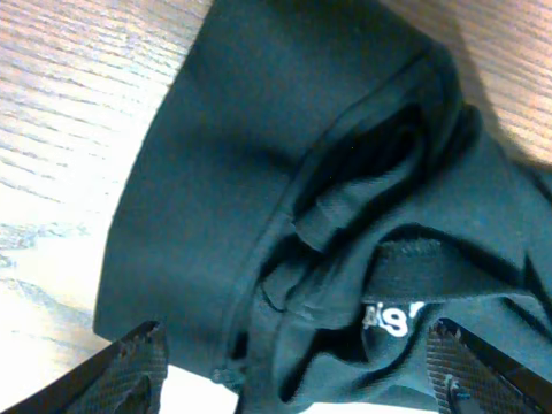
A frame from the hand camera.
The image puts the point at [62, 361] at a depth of 202 mm.
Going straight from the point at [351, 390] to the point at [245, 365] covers 53 mm.
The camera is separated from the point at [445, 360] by 80 mm.
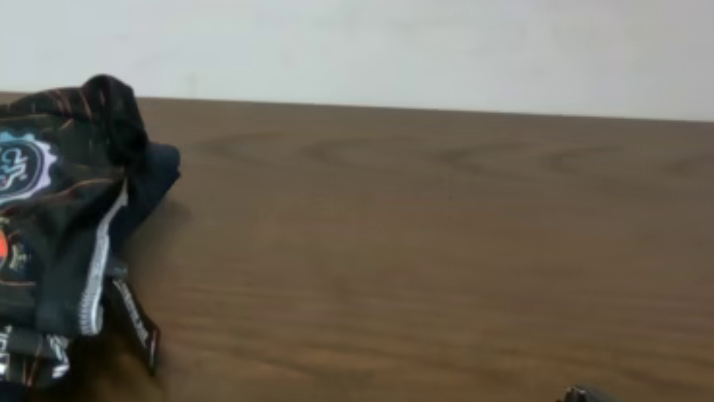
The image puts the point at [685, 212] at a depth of 519 mm.
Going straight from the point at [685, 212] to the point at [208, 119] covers 391 mm.
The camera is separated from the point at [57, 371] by 220 mm.
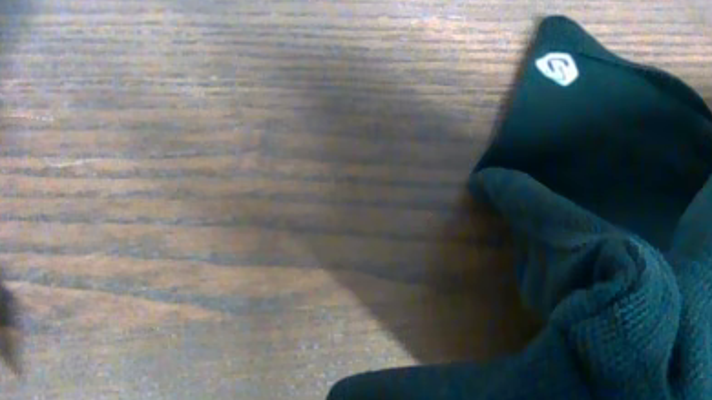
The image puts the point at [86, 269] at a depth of 239 mm.
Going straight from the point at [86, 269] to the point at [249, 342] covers 69 mm.
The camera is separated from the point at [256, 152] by 262 mm.
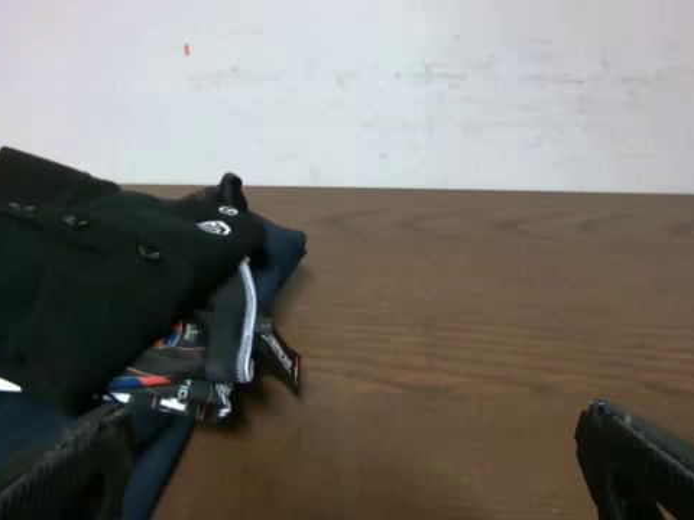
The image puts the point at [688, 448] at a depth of 73 mm.
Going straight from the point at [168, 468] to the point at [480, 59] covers 502 mm.
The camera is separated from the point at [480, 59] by 528 mm.
